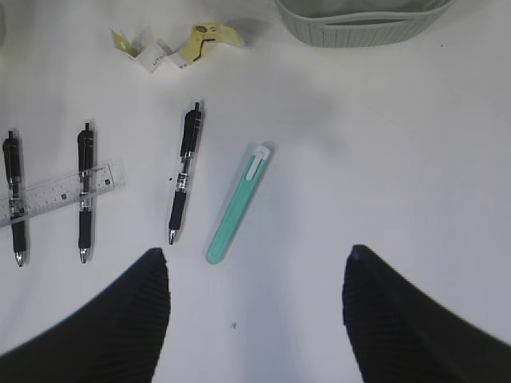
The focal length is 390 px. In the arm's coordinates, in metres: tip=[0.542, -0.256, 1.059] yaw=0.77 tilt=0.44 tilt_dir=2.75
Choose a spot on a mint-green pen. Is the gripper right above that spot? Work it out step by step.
Mint-green pen: at (247, 185)
Where the gripper would land: (296, 195)
Error right in the image ≈ -0.046 m
Error up in the image ≈ 0.010 m
Image right, in the arm's axes = (cos(yaw), sin(yaw)) = (cos(0.77), sin(0.77)) = (0.718, 0.696)
Image up, in the arm's axes = (-sin(yaw), cos(yaw)) = (-0.696, 0.718)
Move = error right * image right + error up * image up = -0.046 * (0.718, 0.696) + 0.010 * (-0.696, 0.718) = (-0.040, -0.025) m
Goal = tip + move = (0.542, -0.256) + (-0.040, -0.025) = (0.502, -0.281) m
Distance to move = sqrt((-0.040)^2 + (-0.025)^2) = 0.047 m
Lined up (within 0.02 m)? 0.047 >= 0.02, so no
